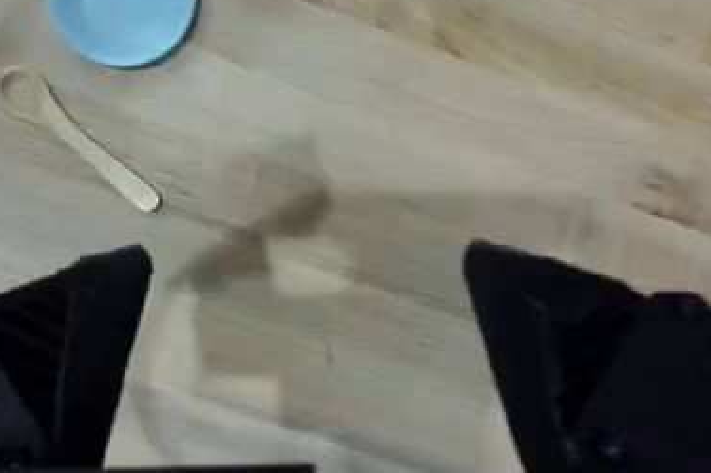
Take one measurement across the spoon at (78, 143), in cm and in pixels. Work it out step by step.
True size ≈ 11.2 cm
Edges: (3, 68), (147, 212)
Size in pixels = √((147 − 3)² + (212 − 68)²) = 204 px
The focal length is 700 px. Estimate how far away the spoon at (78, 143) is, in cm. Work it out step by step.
Distance from the camera = focal length × true size ÷ size in pixels = 700 × 11.2 ÷ 204 = 38.4 cm
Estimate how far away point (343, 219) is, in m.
0.39
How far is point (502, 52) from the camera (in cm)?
39.2
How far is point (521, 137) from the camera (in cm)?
39.2
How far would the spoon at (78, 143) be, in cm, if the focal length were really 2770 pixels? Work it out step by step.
Distance from the camera = focal length × true size ÷ size in pixels = 2770 × 11.2 ÷ 204 = 152.1 cm
